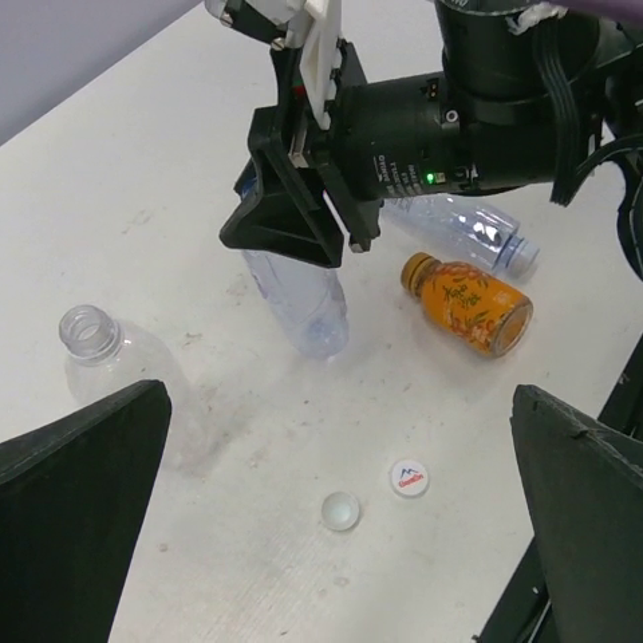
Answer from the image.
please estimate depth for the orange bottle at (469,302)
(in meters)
0.501 m.
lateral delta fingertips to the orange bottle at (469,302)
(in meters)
0.098 m to the right.
